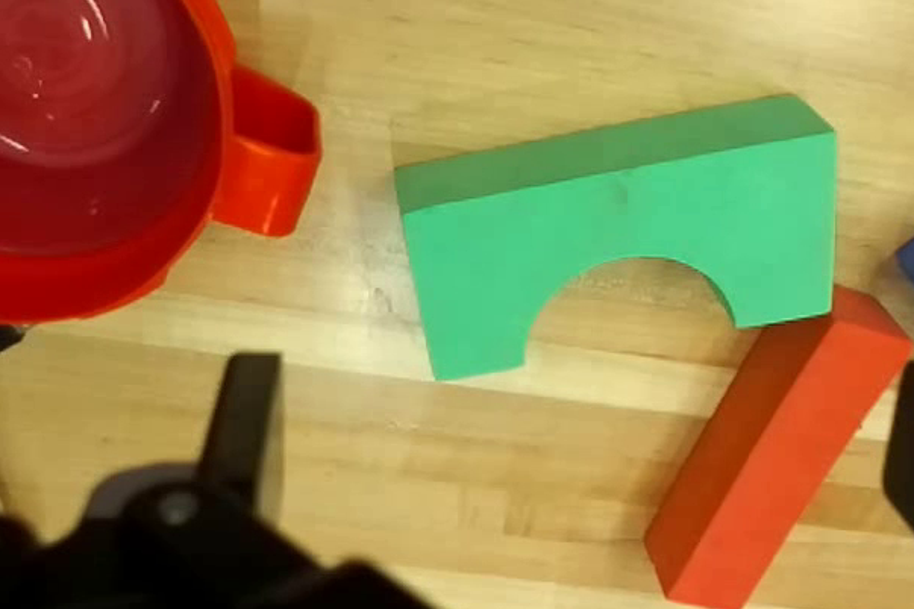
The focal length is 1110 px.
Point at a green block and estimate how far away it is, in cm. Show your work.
Location: (698, 187)
Opposite edges: (412, 273), (834, 199)
Size in the image = √((834 - 412)² + (273 - 199)²) = 428 px
Physical size ≈ 15.2 cm
Distance = focal length × physical size / size in the image = 1110 × 15.2 / 428 = 39.4 cm
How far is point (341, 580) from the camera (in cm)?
9.5
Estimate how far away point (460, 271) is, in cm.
40.2
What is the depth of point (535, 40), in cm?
39.7
